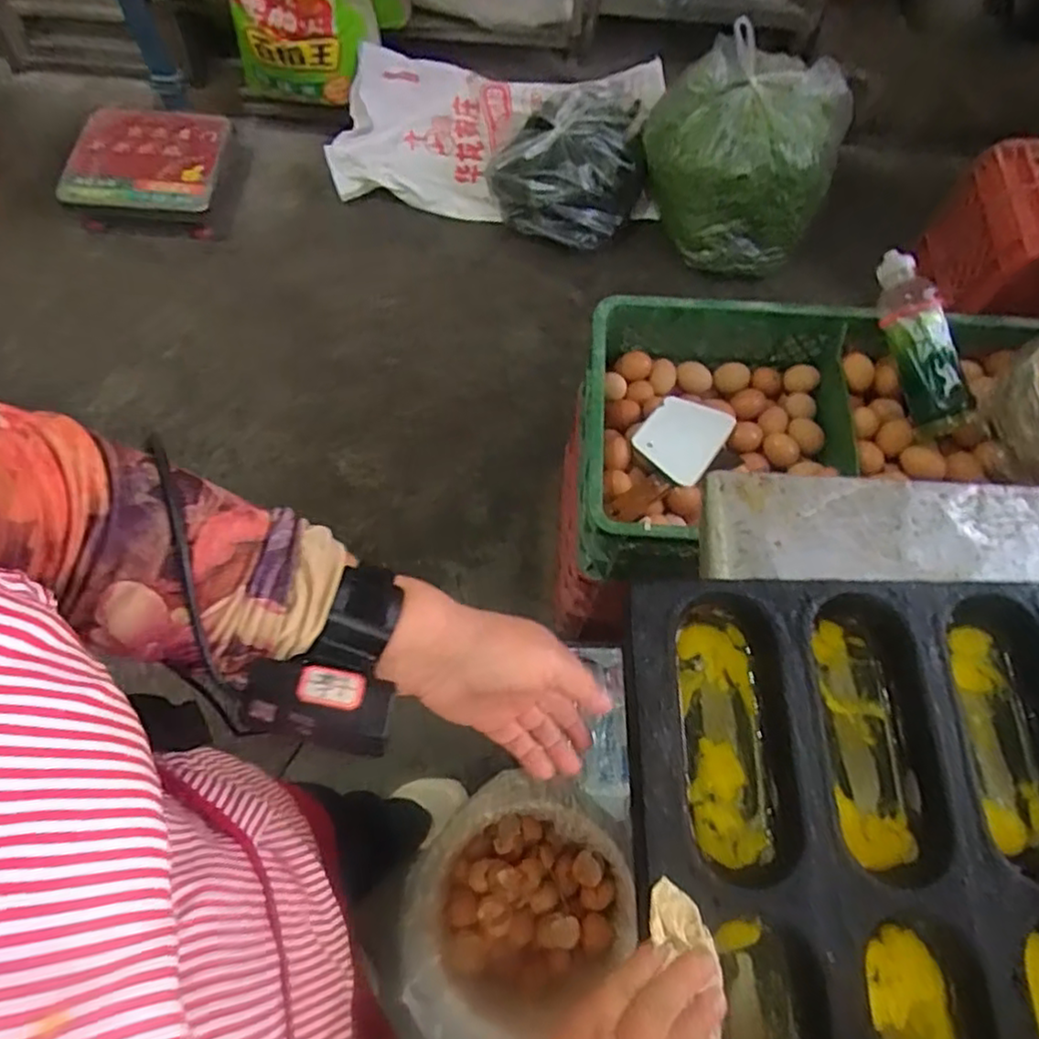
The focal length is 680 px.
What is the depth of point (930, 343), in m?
0.80
